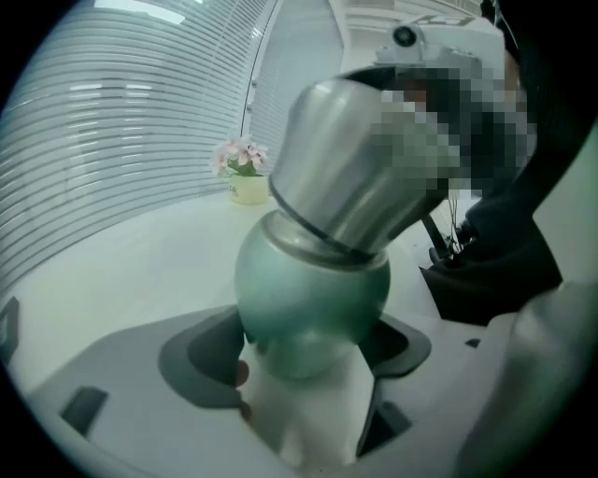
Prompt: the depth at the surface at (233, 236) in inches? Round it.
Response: 9 in

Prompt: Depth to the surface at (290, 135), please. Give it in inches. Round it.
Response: 2 in

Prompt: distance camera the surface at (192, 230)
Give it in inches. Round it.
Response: 9 in

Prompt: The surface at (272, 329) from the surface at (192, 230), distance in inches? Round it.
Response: 10 in

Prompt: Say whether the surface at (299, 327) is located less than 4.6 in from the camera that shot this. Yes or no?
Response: yes

